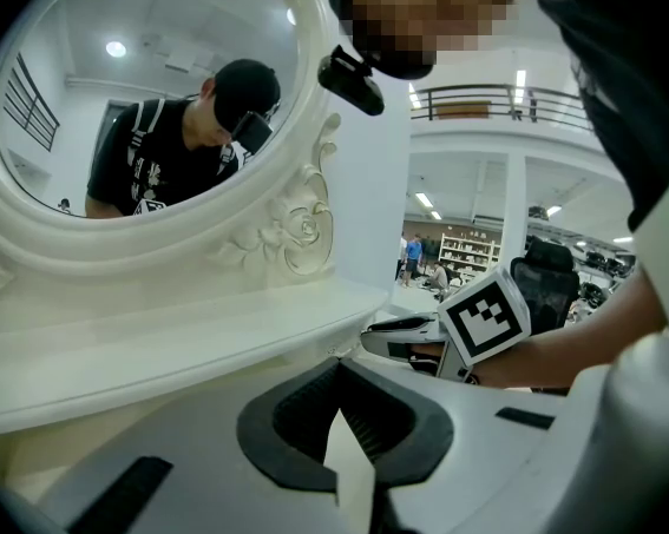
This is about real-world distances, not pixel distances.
Prompt: How long would a straight line from the spot at pixel (496, 288) to the spot at pixel (321, 150) be? Reply in plain English.
Response: In the real scene, the spot at pixel (496, 288) and the spot at pixel (321, 150) are separated by 30.4cm, point to point.

Prompt: How long would a straight line from the spot at pixel (308, 147) to the spot at pixel (457, 172) be? Reply in plain English.
Response: In the real scene, the spot at pixel (308, 147) and the spot at pixel (457, 172) are separated by 354.1cm, point to point.

Prompt: How long would a straight line from the spot at pixel (249, 344) to the spot at pixel (414, 151) be? Reply in plain English.
Response: In the real scene, the spot at pixel (249, 344) and the spot at pixel (414, 151) are separated by 311.6cm, point to point.

Prompt: Estimate the distance from the camera to the spot at pixel (496, 288). Reply in plain English.
Response: Seen from the camera, the spot at pixel (496, 288) lies at a depth of 11.2cm.

Prompt: please estimate depth for the spot at pixel (430, 344)
Reply in plain English.
Response: From the viewpoint of this photo, the spot at pixel (430, 344) is 16.5cm away.

Prompt: Estimate how far from the lens the spot at pixel (249, 344) is. Reply in plain English.
Response: The spot at pixel (249, 344) is at a depth of 12.3cm.

